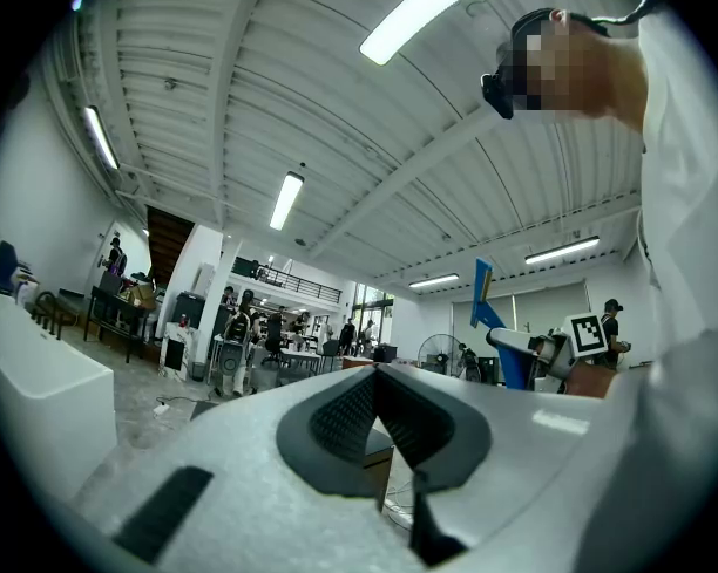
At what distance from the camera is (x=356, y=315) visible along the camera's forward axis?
5621 mm

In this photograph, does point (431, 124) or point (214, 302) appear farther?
point (214, 302)

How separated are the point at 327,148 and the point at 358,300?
4.577 meters

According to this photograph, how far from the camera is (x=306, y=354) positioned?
129.59 inches

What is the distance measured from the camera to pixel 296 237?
339.7cm

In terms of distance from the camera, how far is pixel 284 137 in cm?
141.6

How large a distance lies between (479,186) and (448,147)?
0.770 m

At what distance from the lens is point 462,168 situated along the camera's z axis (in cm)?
142.8

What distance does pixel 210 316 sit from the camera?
2708 millimetres

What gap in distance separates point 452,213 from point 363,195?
3.996ft

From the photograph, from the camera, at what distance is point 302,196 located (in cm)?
226.5

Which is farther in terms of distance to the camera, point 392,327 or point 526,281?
point 392,327

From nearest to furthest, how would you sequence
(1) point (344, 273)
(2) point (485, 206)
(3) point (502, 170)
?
(3) point (502, 170)
(2) point (485, 206)
(1) point (344, 273)

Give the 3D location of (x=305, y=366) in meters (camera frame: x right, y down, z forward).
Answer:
(-1.229, 1.828, 3.808)

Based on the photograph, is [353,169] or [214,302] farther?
[214,302]

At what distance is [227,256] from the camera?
299.6 cm

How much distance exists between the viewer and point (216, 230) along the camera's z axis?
2.926 meters

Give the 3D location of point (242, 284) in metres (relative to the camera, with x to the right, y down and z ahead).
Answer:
(-4.566, -0.071, 6.284)

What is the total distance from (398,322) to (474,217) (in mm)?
4083

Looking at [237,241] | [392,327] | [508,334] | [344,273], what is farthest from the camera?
[392,327]

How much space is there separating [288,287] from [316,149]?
4934 mm

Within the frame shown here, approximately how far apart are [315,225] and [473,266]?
329.5cm

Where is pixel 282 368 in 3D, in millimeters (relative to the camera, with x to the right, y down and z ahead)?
(-1540, 1642, 3239)
